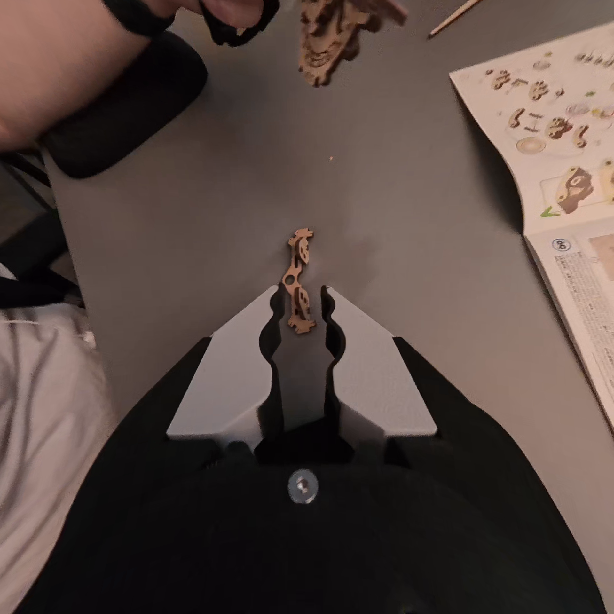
Can you tell if point x=603, y=592 is closer to the camera than point x=403, y=423? True or false?
False
Who is nearer to the camera, point x=117, y=243 or point x=254, y=422?
Point x=254, y=422
Distance from camera to point x=119, y=267 minus distance to point x=543, y=260: what is it? No need to be exact.
7 cm
What's the distance to point x=306, y=594 from the camera position? No need to be exact.
4 cm
So how far is point x=119, y=267 from point x=254, y=422? No need to be exact.
22 cm
